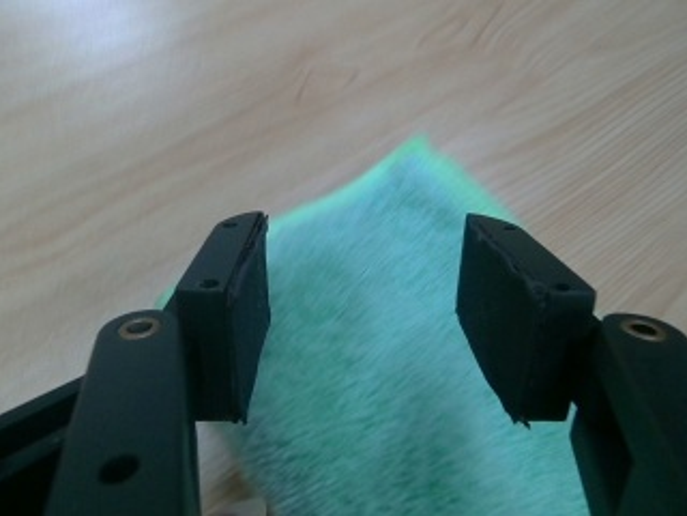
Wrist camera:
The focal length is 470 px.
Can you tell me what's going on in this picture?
Two black gripper fingers are held open above a fuzzy green cloth lying on a pale wood-grain surface.
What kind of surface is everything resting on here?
A light wood-grain surface
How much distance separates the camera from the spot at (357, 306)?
15.0 centimeters.
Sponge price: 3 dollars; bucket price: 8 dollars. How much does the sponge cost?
The sponge costs 3 dollars.
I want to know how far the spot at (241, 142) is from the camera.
17.4 centimeters.
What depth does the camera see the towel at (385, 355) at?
14.2 centimeters.
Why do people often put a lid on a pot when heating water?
A lid traps heat, so the water boils sooner.
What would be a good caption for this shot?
A robot gripper reaches toward a soft green cloth.
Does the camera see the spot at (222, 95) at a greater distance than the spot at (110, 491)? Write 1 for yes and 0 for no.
1
